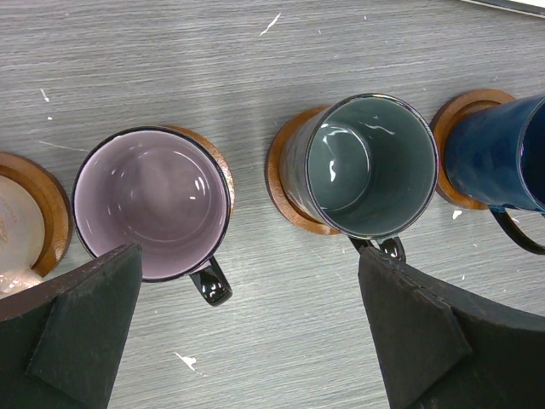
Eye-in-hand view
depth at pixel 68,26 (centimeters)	27
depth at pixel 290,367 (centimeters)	33
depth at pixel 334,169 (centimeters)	31
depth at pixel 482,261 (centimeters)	36
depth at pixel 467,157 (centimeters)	30
